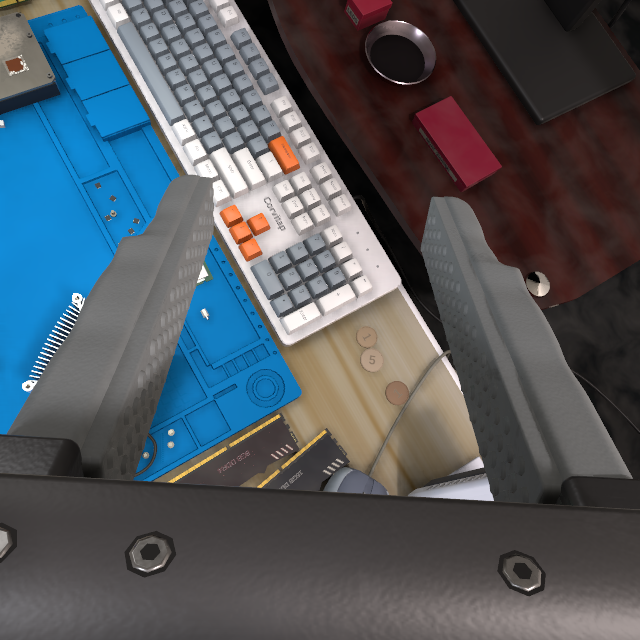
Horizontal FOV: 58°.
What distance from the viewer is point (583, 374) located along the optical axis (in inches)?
27.33

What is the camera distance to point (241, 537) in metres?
0.059

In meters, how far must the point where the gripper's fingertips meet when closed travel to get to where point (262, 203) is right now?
0.398

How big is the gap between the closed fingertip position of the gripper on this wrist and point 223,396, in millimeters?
368

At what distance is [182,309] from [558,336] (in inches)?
25.86

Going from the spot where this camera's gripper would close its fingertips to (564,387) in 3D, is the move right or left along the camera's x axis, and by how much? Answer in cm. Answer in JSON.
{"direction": "right", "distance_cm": 4.1}

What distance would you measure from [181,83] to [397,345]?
0.328 meters

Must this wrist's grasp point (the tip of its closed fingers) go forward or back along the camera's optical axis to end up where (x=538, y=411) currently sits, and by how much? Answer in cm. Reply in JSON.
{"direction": "back", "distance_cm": 7.3}

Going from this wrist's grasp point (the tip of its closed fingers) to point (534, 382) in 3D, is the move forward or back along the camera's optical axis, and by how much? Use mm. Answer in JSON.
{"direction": "back", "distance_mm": 67}

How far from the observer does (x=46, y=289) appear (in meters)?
0.506

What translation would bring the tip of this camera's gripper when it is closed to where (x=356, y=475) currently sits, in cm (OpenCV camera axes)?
(3.1, 16.5, 33.7)

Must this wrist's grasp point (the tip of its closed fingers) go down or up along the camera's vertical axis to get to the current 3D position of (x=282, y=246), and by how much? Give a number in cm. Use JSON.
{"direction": "up", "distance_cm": 3.9}

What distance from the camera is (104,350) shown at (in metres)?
0.095

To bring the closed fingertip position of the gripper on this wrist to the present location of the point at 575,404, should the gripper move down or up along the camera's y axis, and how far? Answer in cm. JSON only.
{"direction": "down", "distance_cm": 4.4}

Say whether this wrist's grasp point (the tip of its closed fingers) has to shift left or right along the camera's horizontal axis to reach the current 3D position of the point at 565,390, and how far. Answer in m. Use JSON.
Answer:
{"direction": "right", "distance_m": 0.041}

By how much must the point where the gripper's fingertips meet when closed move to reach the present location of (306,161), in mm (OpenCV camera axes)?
(-13, -123, 395)

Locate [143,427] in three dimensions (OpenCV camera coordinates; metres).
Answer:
(-0.030, 0.019, 0.100)

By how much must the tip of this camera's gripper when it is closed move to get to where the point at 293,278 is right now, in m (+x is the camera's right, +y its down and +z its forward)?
(-0.024, -0.008, 0.365)

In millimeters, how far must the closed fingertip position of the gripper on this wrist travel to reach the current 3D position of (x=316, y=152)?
416

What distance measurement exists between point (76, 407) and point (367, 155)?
48.9 centimetres
